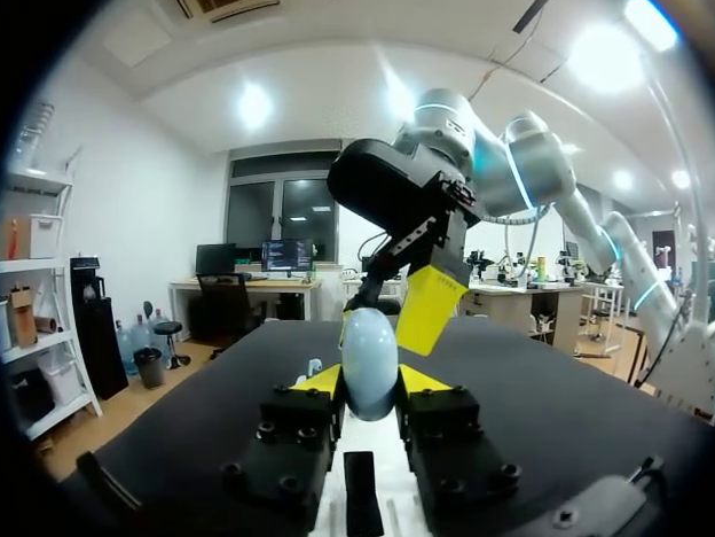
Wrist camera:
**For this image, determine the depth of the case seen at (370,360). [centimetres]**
~9.4 centimetres

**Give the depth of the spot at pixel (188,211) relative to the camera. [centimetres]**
~225.6 centimetres

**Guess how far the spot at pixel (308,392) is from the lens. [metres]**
~0.080 metres

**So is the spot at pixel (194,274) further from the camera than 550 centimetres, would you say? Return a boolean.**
False

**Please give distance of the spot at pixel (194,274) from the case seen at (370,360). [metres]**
~3.004 metres

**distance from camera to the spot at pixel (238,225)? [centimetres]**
~289.5 centimetres

